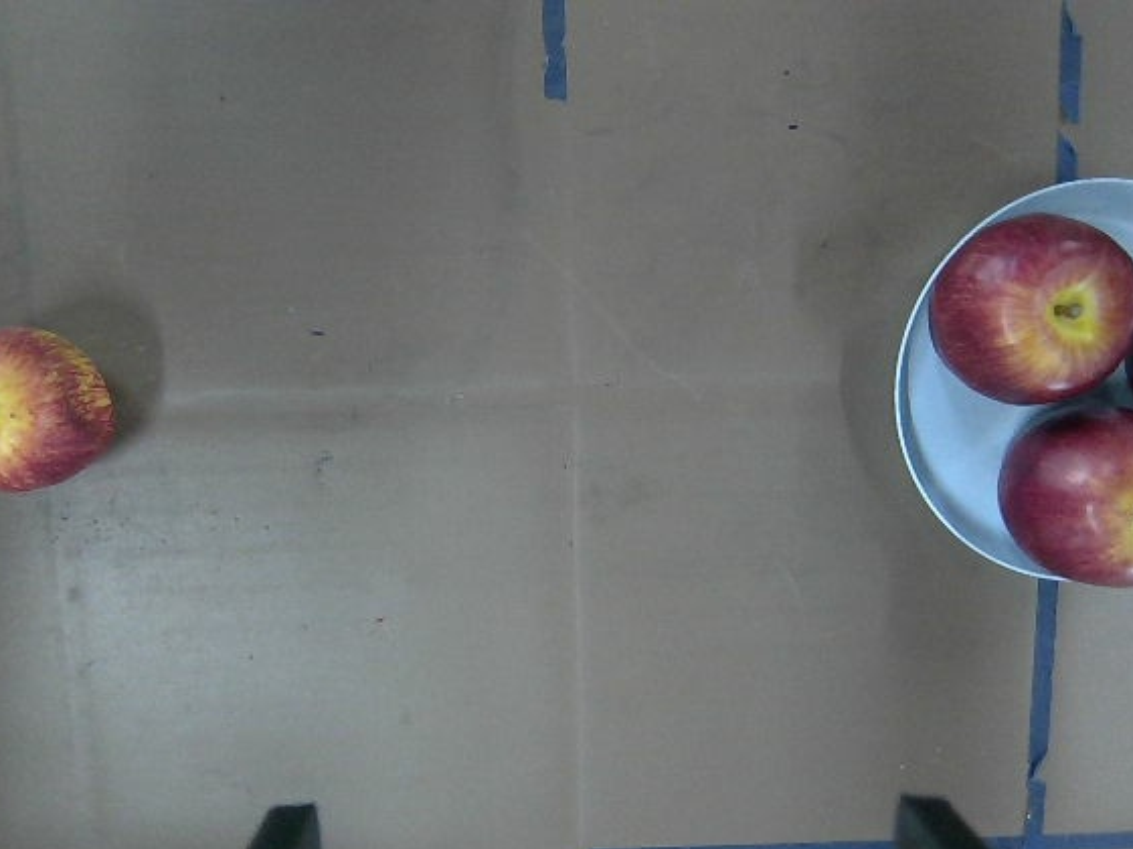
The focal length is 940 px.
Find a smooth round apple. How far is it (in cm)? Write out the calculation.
Position in the image: (1038, 302)
Edge pixels: (969, 240), (1106, 377)
Size in pixels = sqrt((1106 - 969)^2 + (377 - 240)^2) = 194 px
True size ≈ 7.8 cm
Distance from the camera = focal length * true size / size in pixels = 940 * 7.8 / 194 = 37.8 cm
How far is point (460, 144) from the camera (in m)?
0.428
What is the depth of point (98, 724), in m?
0.467
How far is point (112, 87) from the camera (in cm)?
42.3
